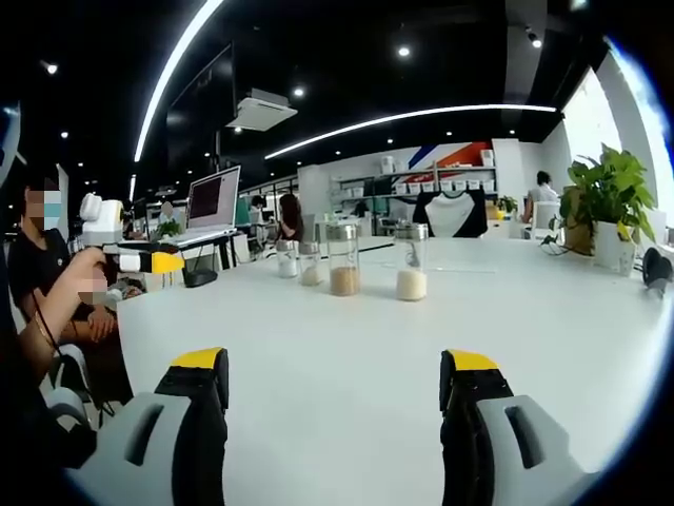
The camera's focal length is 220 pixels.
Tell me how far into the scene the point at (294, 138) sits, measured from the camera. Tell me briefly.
It's about 454.4 cm away.
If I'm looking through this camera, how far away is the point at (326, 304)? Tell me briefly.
Somewhere near 36.2 cm.
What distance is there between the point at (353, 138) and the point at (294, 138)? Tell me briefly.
About 150.7 cm, straight-line.
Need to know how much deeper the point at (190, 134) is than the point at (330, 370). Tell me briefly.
It's 48.9 cm deeper.
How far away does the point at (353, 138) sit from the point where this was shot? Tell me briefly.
Close to 506.9 cm.
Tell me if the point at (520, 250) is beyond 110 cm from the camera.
nope
